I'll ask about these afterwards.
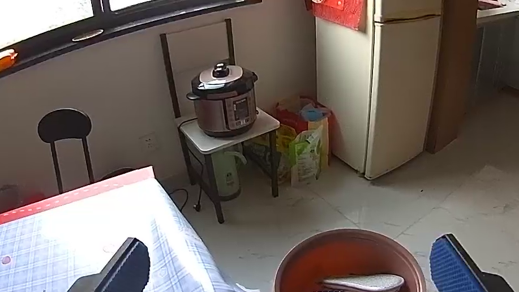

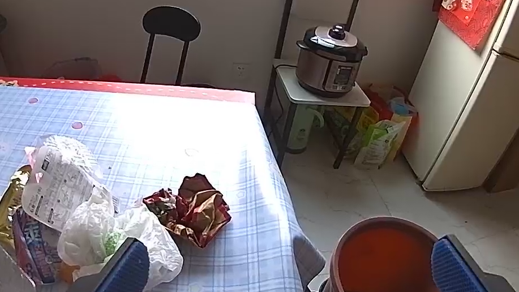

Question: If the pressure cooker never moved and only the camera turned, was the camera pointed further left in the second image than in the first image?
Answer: Yes.

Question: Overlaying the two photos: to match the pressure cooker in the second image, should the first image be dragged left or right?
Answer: Right.

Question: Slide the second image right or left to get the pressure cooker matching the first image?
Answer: Left.

